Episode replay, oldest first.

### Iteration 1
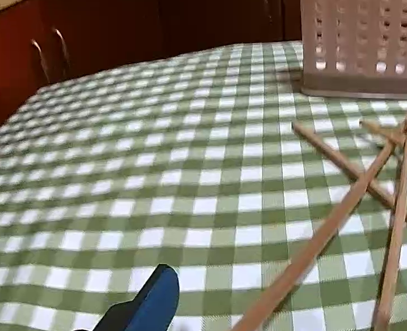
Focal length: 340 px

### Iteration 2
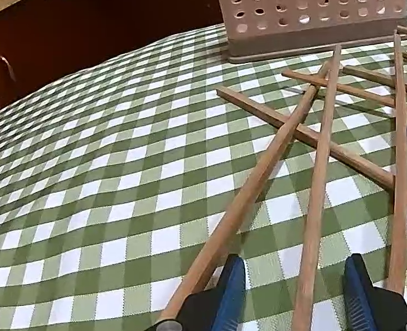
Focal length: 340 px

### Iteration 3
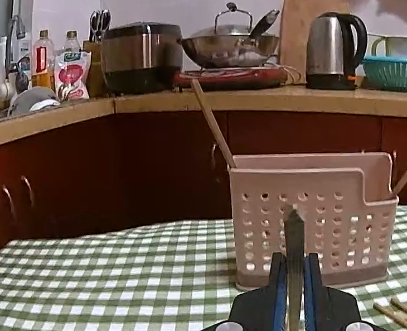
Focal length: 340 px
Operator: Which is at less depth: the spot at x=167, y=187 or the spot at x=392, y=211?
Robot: The spot at x=392, y=211.
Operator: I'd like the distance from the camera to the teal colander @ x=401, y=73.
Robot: 87.4 centimeters.
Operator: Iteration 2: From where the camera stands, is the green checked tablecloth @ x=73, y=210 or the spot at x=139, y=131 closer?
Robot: The green checked tablecloth @ x=73, y=210.
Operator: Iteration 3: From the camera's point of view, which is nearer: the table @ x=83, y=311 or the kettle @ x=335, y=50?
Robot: The table.
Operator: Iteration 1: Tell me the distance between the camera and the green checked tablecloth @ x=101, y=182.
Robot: 26.4 centimeters.
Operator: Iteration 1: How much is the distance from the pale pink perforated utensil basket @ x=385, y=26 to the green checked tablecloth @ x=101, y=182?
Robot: 27.3 centimeters.
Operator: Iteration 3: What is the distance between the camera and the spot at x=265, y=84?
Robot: 96.1 centimeters.
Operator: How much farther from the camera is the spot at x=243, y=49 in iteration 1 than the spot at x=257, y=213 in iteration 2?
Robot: 31.2 centimeters.
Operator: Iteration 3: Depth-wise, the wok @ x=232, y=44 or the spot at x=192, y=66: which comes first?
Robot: The wok @ x=232, y=44.
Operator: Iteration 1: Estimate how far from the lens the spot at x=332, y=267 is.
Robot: 16.0 centimeters.
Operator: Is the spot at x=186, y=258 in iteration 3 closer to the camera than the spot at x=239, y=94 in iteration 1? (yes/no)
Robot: No.
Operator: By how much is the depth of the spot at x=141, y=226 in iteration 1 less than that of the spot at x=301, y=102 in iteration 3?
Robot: 52.8 centimeters.
